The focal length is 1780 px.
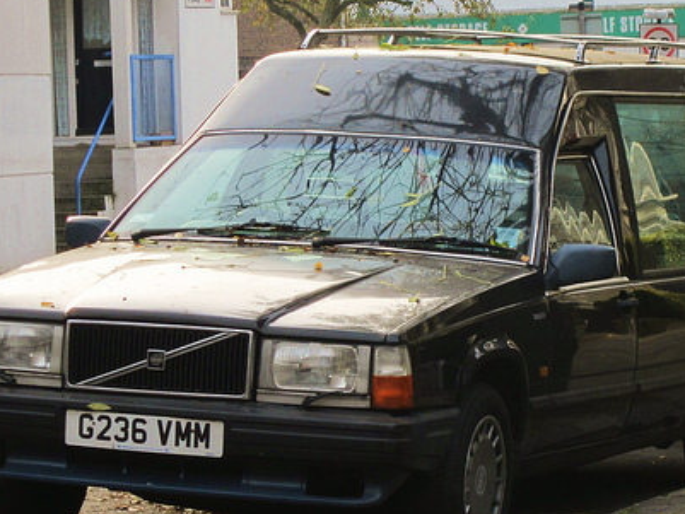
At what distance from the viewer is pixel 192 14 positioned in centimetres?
2974

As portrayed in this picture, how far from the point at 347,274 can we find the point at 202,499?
996 mm

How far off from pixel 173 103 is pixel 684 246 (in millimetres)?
21443

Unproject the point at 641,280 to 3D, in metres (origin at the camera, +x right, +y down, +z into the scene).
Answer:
(1.36, 0.11, 8.07)

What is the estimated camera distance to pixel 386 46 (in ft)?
27.4

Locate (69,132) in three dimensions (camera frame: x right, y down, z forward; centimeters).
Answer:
(-460, -210, 2995)

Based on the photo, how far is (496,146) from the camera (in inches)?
297

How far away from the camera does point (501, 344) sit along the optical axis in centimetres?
676

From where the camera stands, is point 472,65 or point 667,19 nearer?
point 472,65

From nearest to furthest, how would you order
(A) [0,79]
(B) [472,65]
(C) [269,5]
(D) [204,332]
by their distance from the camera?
(D) [204,332] → (B) [472,65] → (A) [0,79] → (C) [269,5]

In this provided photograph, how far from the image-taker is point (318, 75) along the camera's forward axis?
7998mm

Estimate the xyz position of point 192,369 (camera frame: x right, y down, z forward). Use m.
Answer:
(-0.53, 0.40, 6.32)

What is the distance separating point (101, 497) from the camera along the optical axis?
27.8 ft

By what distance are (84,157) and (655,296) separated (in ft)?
68.8

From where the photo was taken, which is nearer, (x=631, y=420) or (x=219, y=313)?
(x=219, y=313)

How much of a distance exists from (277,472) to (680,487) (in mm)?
3622

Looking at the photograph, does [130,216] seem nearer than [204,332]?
No

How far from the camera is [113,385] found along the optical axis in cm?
642

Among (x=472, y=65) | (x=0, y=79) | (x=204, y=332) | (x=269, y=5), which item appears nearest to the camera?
(x=204, y=332)

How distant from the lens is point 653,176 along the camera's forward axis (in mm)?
8443

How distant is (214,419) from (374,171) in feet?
5.41

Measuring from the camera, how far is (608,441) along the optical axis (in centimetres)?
787

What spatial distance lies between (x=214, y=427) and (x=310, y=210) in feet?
4.73
